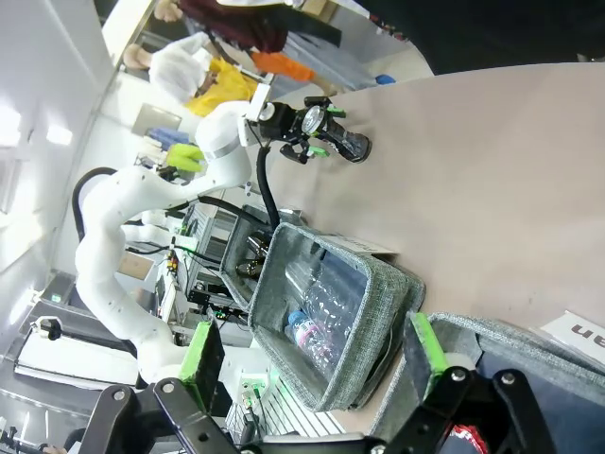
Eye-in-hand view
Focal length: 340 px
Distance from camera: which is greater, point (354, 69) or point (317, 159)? point (354, 69)
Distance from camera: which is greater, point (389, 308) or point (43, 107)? point (43, 107)
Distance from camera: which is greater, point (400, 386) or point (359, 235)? point (359, 235)
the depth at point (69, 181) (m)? 3.996 m
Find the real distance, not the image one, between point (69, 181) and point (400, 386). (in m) 5.063 m
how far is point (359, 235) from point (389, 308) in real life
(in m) 0.212 m
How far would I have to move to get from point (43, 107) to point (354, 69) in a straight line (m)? 2.948 m
